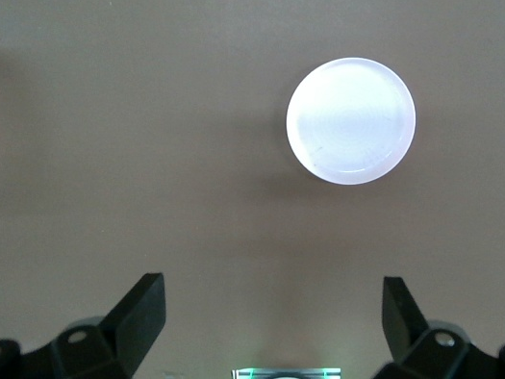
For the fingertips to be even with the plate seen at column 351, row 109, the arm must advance 387 millimeters.
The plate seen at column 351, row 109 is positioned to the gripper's right.
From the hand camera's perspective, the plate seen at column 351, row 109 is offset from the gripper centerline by 74 millimeters up.
